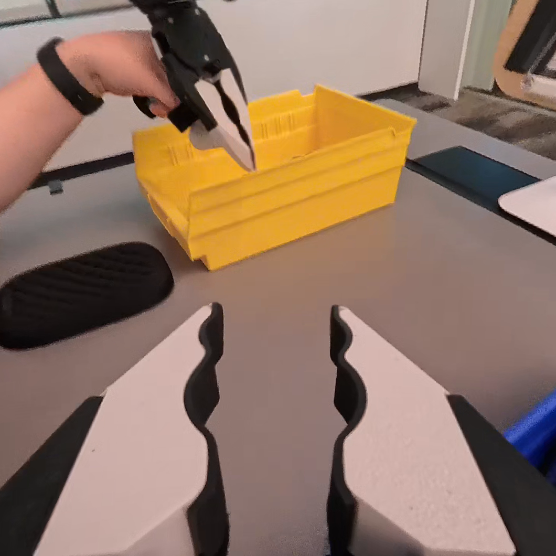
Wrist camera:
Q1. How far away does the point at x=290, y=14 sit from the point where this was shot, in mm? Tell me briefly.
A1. Estimated at 2991 mm.

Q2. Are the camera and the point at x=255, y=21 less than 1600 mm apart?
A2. nope

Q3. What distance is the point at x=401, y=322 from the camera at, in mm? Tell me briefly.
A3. Maybe 395 mm.

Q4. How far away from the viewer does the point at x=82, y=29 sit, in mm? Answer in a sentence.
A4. Its depth is about 2532 mm.

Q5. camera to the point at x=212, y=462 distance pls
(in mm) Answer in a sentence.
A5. I'd estimate 73 mm.

